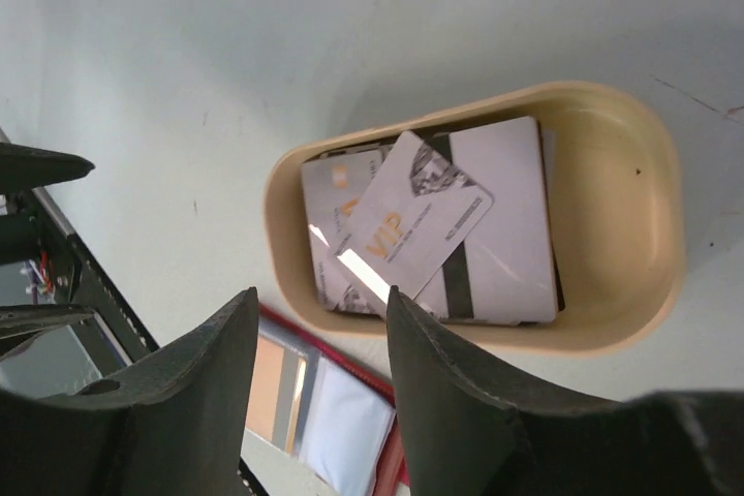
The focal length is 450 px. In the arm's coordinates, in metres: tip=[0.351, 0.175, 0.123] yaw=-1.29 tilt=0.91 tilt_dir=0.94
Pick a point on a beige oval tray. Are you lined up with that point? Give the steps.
Beige oval tray: at (616, 181)
Going straight down, the gripper lands at: (428, 255)
Offset right in the picture ≈ 0.070 m
Offset up in the picture ≈ 0.037 m
Picture right, in the arm's axes = (cos(yaw), sin(yaw)) = (cos(-1.29), sin(-1.29)) = (0.277, -0.961)
Picture up, in the arm's axes = (-sin(yaw), cos(yaw)) = (0.961, 0.277)
Move = offset right × picture right + offset up × picture up = 0.070 × (0.277, -0.961) + 0.037 × (0.961, 0.277) = (0.055, -0.057) m
Goal = tip + move = (0.351, 0.175) + (0.055, -0.057) = (0.406, 0.118) m
Distance to move = √(0.055² + (-0.057)²) = 0.079 m
Lined up (within 0.02 m)? 0.079 ≥ 0.02, so no
